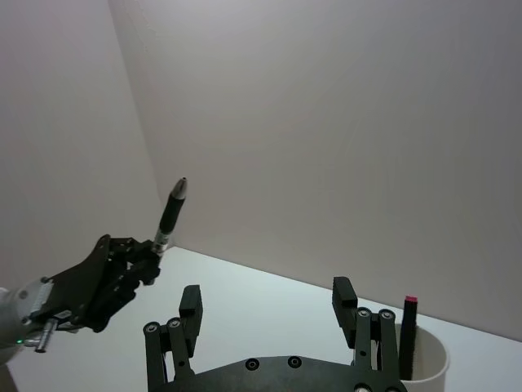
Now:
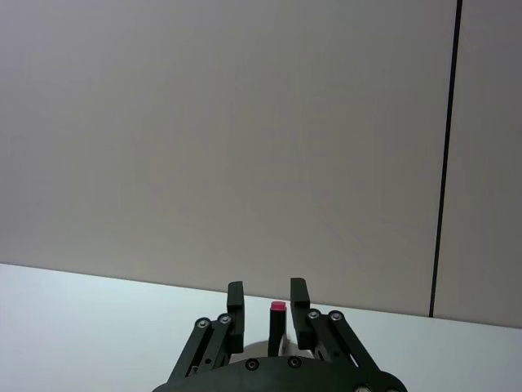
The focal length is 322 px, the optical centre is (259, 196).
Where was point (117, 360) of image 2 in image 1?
[275, 332]
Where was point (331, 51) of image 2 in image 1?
[467, 109]
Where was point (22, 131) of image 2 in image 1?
[222, 162]
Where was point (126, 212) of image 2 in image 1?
[286, 225]
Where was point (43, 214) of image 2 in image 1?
[225, 221]
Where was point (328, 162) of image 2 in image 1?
[461, 197]
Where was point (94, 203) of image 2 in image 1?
[263, 216]
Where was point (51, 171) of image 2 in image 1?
[236, 190]
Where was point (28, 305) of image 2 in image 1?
[212, 284]
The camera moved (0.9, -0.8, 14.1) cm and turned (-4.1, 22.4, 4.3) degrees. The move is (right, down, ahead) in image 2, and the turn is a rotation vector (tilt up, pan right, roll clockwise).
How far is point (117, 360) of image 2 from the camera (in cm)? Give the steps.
Match in image 1: (275, 332)
Lens distortion: small
Corrected for the turn = (275, 332) rotated by (4.1, -22.4, -4.3) degrees = (156, 315)
Shift in y = 315 - 360 = -45 px
Pixels from centre = 315 - 196 = 119 px
Depth = (focal length * move down - pixels from centre * move ahead) / shift = (322 * (-0.8) - 119 * 14.1) / (-45) = (-257.6 - 1677.9) / (-45) = -1935.5 / (-45) = 43.0 cm
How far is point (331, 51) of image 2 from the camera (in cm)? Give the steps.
Match in image 1: (467, 109)
Lens distortion: small
Corrected for the turn = (467, 109) rotated by (4.1, -22.4, -4.3) degrees = (314, 89)
Shift in y = 89 - 51 = 38 px
Pixels from centre = 89 - 196 = -107 px
Depth = (focal length * move down - pixels from centre * move ahead) / shift = (322 * (-0.8) - (-107) * 14.1) / 38 = (-257.6 - (-1508.7)) / 38 = 1251.1 / 38 = 32.9 cm
